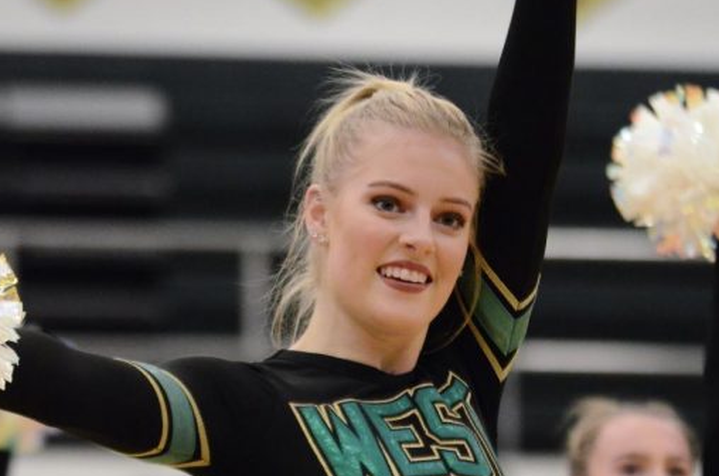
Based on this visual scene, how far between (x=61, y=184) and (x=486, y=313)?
12133mm

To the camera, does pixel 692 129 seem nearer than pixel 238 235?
Yes

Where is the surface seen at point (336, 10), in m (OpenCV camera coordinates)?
(-0.10, -0.95, 16.97)

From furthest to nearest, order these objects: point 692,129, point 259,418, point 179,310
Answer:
1. point 179,310
2. point 692,129
3. point 259,418

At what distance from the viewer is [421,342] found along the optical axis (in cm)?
480

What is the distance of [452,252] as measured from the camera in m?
4.58

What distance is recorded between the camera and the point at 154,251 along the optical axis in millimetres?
16849

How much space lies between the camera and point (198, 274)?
16.8m

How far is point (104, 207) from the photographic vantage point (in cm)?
1700

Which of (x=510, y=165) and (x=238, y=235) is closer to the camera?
(x=510, y=165)

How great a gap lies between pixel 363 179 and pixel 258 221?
39.7ft

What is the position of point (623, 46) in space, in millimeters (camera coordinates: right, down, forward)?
(1119, -813, 17204)

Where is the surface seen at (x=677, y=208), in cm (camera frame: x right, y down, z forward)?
(47, -4, 606)

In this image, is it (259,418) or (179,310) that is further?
(179,310)

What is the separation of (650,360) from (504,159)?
420 inches

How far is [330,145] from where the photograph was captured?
487 cm

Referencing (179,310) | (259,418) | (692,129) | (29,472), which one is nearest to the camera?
(259,418)

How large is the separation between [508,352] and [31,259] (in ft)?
38.8

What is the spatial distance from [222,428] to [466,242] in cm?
44

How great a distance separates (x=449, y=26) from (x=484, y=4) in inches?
6.8

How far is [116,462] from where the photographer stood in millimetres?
13355

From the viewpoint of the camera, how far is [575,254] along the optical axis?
1438 cm

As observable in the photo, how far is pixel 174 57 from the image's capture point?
55.4 ft
